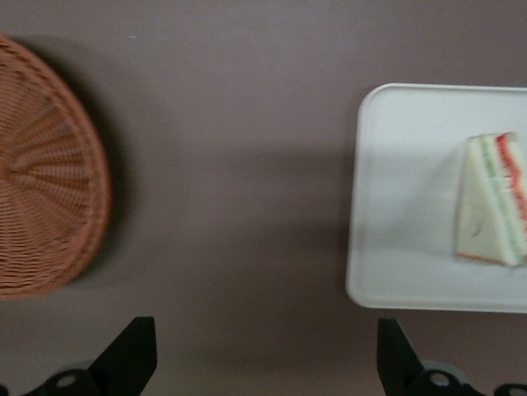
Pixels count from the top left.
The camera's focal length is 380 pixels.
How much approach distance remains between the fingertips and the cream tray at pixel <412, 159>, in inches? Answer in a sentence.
Measured along the approach axis, the fingertips are short of the cream tray at pixel <412, 159> by 10.6 inches.
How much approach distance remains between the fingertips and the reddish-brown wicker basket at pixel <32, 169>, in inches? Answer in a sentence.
Measured along the approach axis, the fingertips are short of the reddish-brown wicker basket at pixel <32, 169> by 10.8 inches.
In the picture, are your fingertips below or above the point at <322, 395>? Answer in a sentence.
The fingertips appear above the point at <322, 395> in the picture.
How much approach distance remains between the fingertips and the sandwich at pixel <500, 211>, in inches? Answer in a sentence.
Measured along the approach axis, the fingertips are short of the sandwich at pixel <500, 211> by 8.3 inches.
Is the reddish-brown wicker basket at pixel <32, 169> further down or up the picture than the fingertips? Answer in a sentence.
In the picture, the reddish-brown wicker basket at pixel <32, 169> appears further up.
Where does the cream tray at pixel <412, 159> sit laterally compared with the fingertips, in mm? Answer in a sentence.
The sideways correction needed to align the end effector with the cream tray at pixel <412, 159> is 141 millimeters to the right.
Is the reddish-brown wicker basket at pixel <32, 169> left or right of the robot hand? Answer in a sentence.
With respect to the fingers, the reddish-brown wicker basket at pixel <32, 169> is located on the left.
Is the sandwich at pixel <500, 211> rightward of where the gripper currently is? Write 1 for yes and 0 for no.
1
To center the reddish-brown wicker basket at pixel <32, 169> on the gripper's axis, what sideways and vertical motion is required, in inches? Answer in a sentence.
The in-plane displacement from the gripper axis to the reddish-brown wicker basket at pixel <32, 169> amounts to 11.3 inches to the left and 1.8 inches up.
